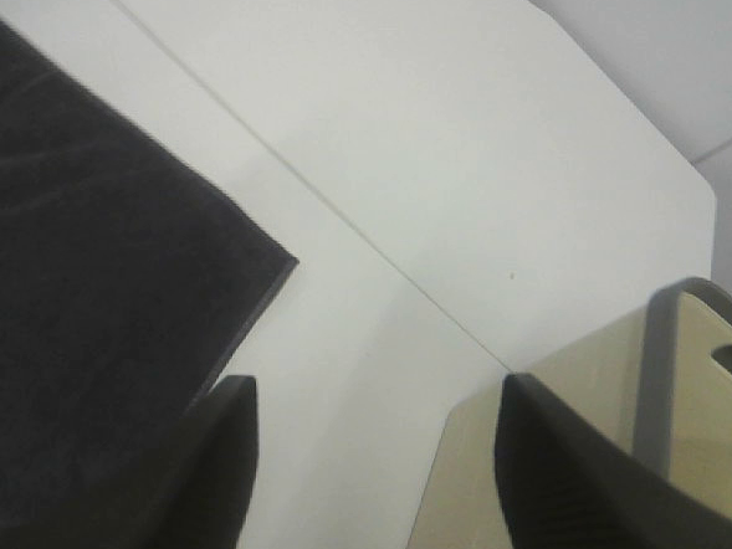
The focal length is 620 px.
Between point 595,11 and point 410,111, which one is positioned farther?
point 595,11

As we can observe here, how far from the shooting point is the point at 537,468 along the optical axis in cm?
10.0

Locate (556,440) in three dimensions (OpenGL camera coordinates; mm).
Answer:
(28, -24, -92)

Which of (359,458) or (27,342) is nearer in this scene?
(27,342)

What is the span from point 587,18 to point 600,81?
0.267ft

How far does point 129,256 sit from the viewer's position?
0.387m

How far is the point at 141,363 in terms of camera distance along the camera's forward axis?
1.204 ft

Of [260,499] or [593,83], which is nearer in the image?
[260,499]

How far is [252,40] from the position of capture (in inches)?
20.00

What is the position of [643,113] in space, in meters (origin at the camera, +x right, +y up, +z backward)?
(0.377, 0.219, -0.839)

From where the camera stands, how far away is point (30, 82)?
0.395 metres

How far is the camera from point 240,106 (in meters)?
0.475

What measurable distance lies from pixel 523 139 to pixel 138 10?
39.2 cm

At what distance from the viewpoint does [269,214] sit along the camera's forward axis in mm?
452

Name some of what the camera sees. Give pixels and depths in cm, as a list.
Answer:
- towel (105,292): 37.1 cm

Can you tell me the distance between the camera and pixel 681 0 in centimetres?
72.8

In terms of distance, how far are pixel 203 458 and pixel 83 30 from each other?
16.77 inches

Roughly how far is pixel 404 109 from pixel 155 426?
357mm
